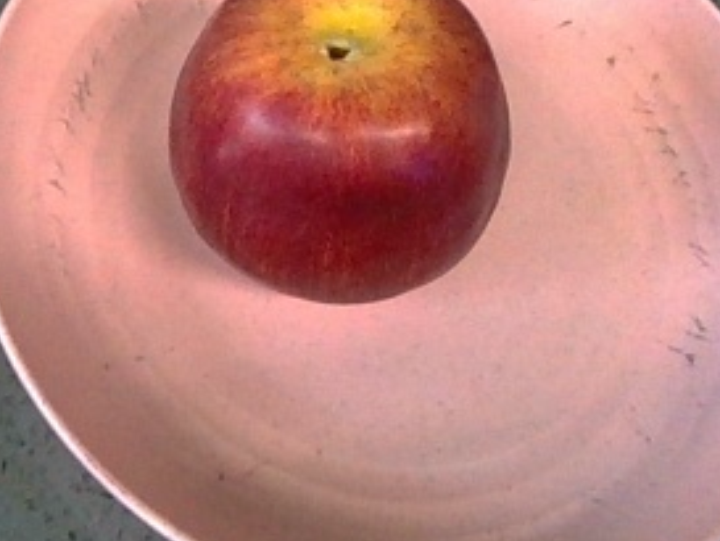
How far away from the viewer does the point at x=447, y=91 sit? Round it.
approx. 9 in
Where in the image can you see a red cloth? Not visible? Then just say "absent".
absent
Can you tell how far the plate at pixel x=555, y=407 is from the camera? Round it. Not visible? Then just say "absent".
approx. 11 in
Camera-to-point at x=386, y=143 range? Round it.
approx. 8 in
